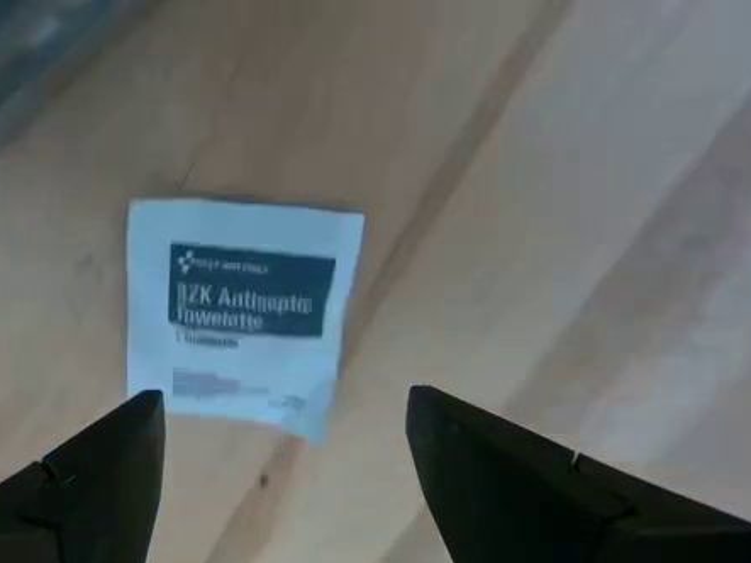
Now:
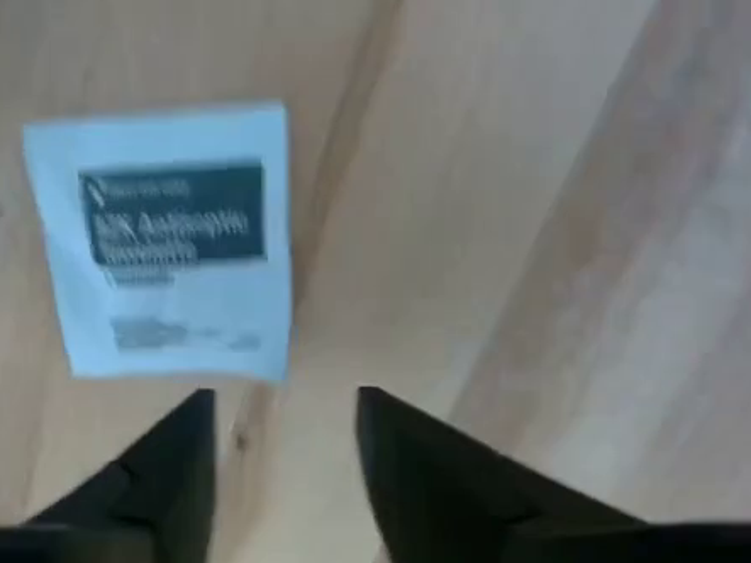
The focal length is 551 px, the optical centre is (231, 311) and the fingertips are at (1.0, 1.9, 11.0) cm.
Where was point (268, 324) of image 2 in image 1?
[313, 391]
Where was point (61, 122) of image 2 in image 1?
[167, 201]
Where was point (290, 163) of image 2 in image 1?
[358, 262]
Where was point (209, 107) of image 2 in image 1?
[299, 205]
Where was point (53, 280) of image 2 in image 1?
[128, 330]
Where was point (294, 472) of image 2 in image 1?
[307, 510]
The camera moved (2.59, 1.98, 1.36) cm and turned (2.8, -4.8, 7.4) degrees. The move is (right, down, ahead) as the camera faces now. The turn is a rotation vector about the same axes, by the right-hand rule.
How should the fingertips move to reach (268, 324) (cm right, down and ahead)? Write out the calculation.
Match in image 1: (313, 391)
Lens distortion: small
With the camera's turn undone = (313, 391) rotated by (-2.8, 4.8, -7.4) degrees = (373, 406)
Shift in x = 373 − 268 = 105 px
Pixels from centre = 373 − 231 = 142 px
Depth = (focal length × move right − pixels from centre × move ahead) ÷ shift = (551 × 2.59 − 142 × 1.36) ÷ 105 = (1427.09 − 193.12) ÷ 105 = 1233.97 ÷ 105 = 11.8 cm
Right of the camera = (x − centre x) × depth ÷ focal length = (268 − 231) × 11.8 ÷ 551 = 0.8 cm
Down from the camera = (y − centre y) × depth ÷ focal length = (324 − 311) × 11.8 ÷ 551 = 0.3 cm
From the fingertips = (right, down, depth) − fingertips = (0.8, 0.3, 11.8) − (1.0, 1.9, 11.0) = (-0.2, -1.6, 0.8) cm
Between the fingers? maybe
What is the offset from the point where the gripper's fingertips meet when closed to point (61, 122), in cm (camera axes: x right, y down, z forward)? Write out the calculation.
Match in image 1: (167, 201)
Lens distortion: small
With the camera's turn undone = (167, 201) rotated by (-2.8, 4.8, -7.4) degrees = (202, 235)
Shift in x = 202 − 61 = 141 px
Pixels from centre = 202 − 231 = -29 px
Depth = (focal length × move right − pixels from centre × move ahead) ÷ shift = (551 × 2.59 − (-29) × 1.36) ÷ 141 = (1427.09 − (-39.44)) ÷ 141 = 1466.53 ÷ 141 = 10.4 cm
Right of the camera = (x − centre x) × depth ÷ focal length = (61 − 231) × 10.4 ÷ 551 = -3.2 cm
Down from the camera = (y − centre y) × depth ÷ focal length = (122 − 311) × 10.4 ÷ 551 = -3.6 cm
From the fingertips = (right, down, depth) − fingertips = (-3.2, -3.6, 10.4) − (1.0, 1.9, 11.0) = (-4.2, -5.5, -0.6) cm
Between the fingers? no
